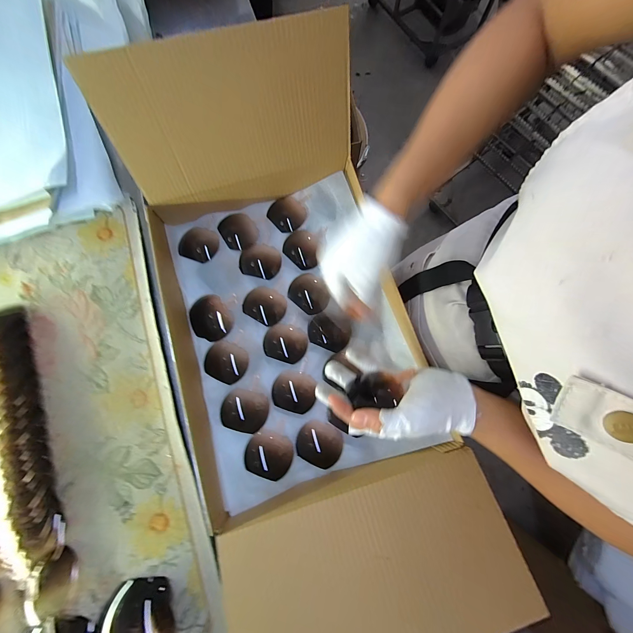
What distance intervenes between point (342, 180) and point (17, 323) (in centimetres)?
51.6

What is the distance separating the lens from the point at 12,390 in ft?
1.128

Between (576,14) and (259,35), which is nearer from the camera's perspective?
(576,14)

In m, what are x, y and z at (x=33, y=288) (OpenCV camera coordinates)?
(-0.401, -0.039, 0.387)

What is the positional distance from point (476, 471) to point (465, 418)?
118 millimetres

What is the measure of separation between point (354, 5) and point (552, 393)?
2.559m

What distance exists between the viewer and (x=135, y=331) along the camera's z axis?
0.372m

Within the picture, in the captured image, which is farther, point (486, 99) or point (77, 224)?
point (77, 224)

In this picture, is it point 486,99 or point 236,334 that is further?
point 236,334

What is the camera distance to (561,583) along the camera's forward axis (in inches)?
32.88

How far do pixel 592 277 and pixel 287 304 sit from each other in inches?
13.99

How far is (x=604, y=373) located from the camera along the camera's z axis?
149mm

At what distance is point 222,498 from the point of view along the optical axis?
348 mm

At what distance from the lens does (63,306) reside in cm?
37.9

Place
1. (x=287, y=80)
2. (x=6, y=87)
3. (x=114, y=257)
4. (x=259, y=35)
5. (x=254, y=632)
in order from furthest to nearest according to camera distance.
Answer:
(x=6, y=87) > (x=114, y=257) > (x=287, y=80) > (x=259, y=35) > (x=254, y=632)

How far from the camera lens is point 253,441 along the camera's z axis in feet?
1.358

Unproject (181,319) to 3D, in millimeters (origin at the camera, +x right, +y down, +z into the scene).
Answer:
(-204, 5, 413)

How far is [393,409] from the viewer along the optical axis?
263 millimetres

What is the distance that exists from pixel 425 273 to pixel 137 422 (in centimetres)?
42.9

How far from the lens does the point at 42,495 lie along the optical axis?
31.9 cm

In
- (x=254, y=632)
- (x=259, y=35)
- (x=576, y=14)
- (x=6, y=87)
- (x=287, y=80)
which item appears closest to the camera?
(x=576, y=14)

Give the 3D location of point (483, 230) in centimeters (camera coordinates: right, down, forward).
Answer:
(20.3, -10.5, 33.4)

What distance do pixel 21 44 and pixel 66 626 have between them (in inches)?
32.68
